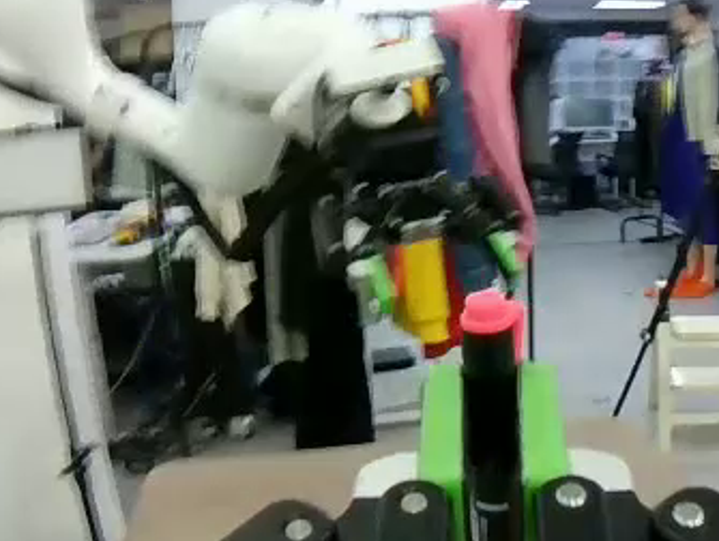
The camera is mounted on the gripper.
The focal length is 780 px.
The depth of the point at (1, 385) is 1.72 m.
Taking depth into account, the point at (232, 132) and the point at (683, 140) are 4.08 m apart.
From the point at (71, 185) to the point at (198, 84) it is 0.52 m.
